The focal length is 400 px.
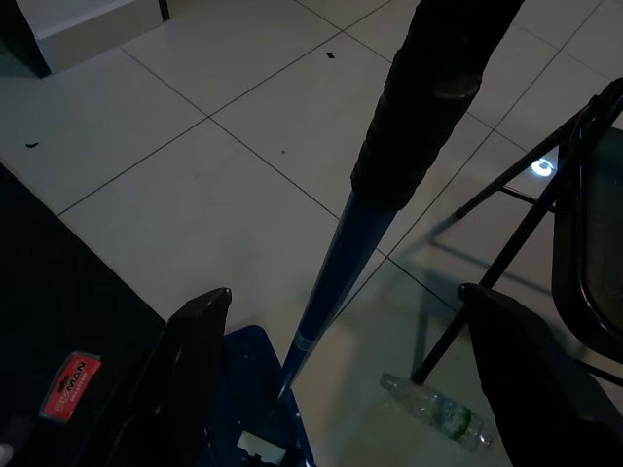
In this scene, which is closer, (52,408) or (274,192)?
(52,408)

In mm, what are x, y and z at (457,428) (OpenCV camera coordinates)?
(264, 347, 706)

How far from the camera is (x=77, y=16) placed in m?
0.950

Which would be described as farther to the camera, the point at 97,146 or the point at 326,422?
the point at 97,146

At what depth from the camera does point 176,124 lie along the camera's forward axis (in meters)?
0.972

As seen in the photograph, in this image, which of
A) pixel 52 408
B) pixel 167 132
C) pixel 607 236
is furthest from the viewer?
pixel 167 132

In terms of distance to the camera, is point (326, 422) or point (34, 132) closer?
point (326, 422)

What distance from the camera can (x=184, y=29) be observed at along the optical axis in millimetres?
1137

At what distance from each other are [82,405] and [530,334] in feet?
2.570

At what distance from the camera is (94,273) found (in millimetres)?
785

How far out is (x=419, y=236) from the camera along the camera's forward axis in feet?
2.947

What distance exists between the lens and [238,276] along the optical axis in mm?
812

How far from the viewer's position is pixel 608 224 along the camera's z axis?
1.669 feet

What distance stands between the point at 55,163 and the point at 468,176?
0.972 metres

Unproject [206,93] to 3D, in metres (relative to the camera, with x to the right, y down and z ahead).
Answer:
(-0.266, -0.365, 1.028)

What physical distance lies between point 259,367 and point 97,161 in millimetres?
592

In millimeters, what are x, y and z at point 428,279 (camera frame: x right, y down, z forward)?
(259, 100, 856)

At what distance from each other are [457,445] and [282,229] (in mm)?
533

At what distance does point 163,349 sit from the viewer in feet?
0.248

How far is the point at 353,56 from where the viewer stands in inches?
45.70

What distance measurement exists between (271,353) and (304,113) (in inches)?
25.38

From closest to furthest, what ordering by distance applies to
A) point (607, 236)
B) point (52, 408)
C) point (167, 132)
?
1. point (607, 236)
2. point (52, 408)
3. point (167, 132)

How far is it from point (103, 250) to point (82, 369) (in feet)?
0.765
